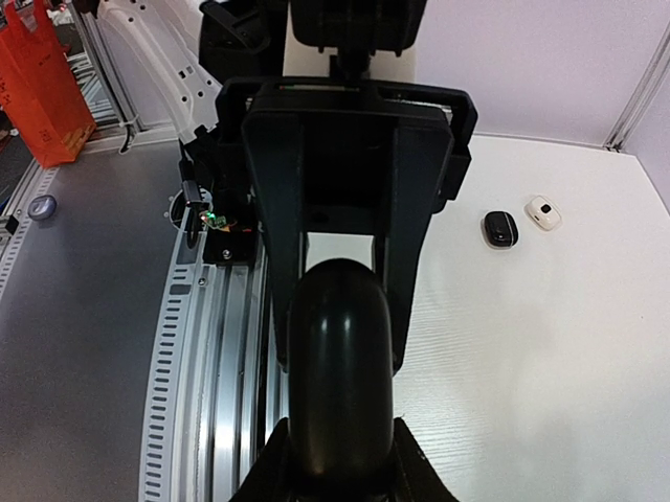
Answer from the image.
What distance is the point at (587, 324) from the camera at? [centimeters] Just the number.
38.2
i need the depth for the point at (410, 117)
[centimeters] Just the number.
11.2
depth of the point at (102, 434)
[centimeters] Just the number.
31.6
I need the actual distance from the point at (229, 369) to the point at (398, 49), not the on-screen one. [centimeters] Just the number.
36.2
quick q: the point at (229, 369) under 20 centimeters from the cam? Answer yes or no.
No
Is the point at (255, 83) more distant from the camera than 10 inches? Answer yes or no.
No
